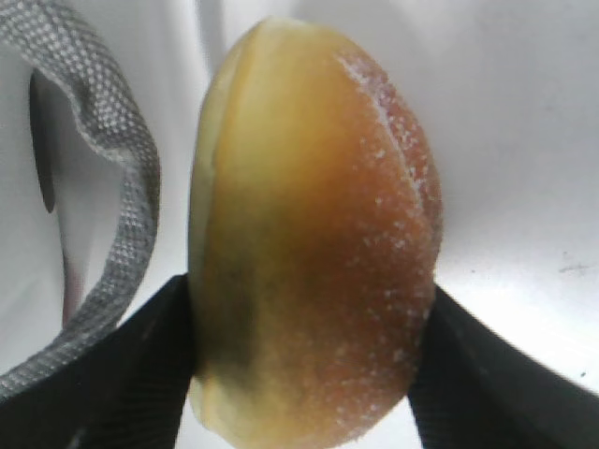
Compared with the fingertips, the bread @ (318, 253) sits off to the side by 0.4 centimetres to the right.
From the lens, the bread @ (318, 253) is about 8.5 centimetres away.
Going by the hand-eye camera, the hand must shift toward the bread @ (318, 253) up.
